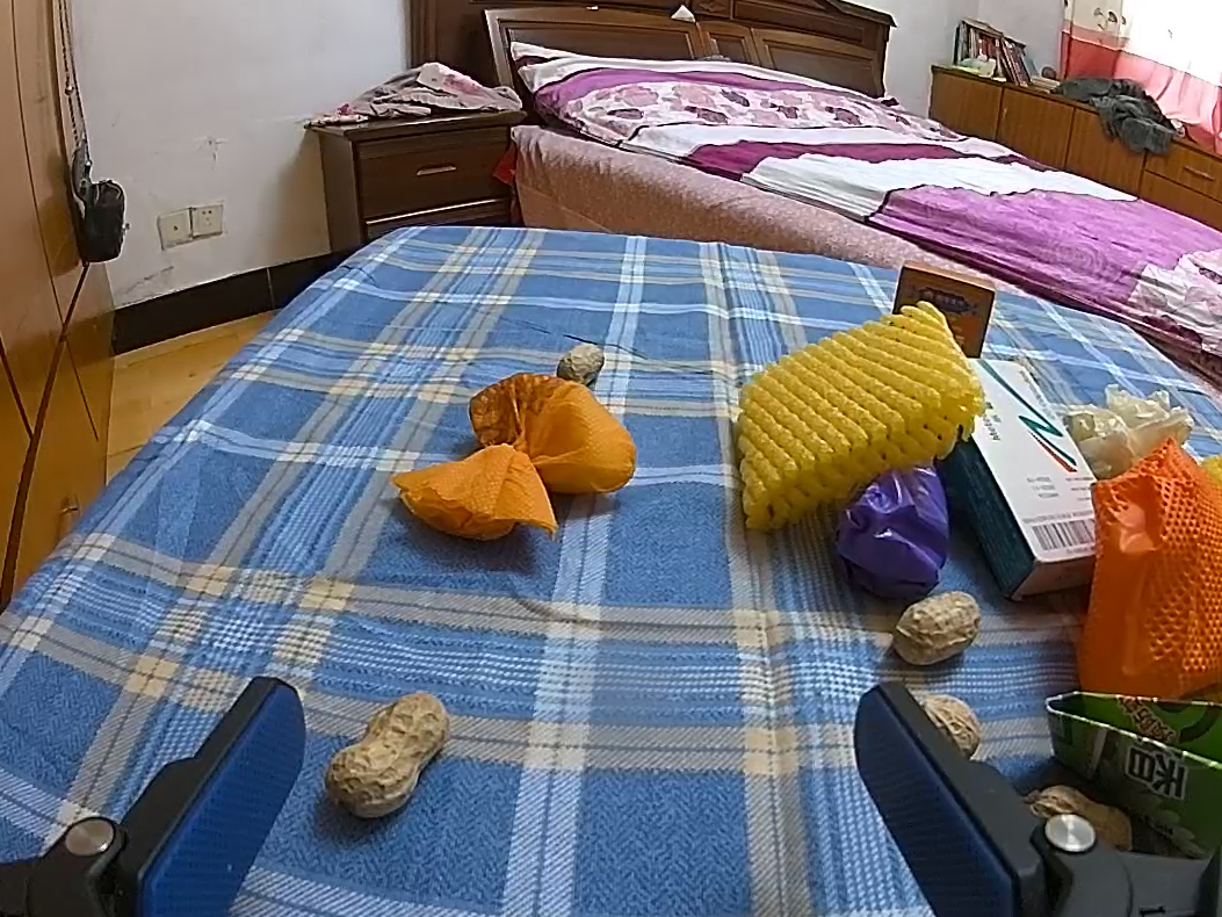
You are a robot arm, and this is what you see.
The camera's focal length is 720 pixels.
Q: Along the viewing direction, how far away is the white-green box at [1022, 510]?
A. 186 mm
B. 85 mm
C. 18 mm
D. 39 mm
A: A
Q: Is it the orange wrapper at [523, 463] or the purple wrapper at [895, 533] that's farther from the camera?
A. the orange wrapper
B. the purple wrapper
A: A
